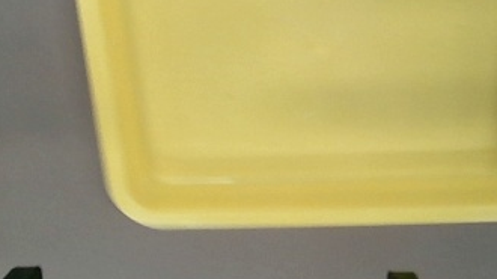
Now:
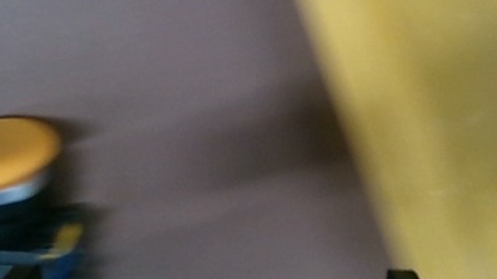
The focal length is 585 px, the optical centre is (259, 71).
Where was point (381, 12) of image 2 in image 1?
out of view
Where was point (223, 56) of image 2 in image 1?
out of view
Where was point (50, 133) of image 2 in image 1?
out of view
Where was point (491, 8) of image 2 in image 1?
out of view
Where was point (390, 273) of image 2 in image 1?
on the gripper
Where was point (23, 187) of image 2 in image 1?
out of view
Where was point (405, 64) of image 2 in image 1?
out of view
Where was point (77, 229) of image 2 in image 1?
out of view
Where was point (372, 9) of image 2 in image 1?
out of view
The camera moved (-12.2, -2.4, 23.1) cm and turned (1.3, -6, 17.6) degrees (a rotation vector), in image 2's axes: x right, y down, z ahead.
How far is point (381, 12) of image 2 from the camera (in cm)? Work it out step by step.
In image 1: out of view, so can't triangulate
Depth by eye ≈ 19.5 cm
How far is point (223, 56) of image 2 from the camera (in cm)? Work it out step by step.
In image 1: out of view, so can't triangulate
Depth by eye ≈ 20.8 cm
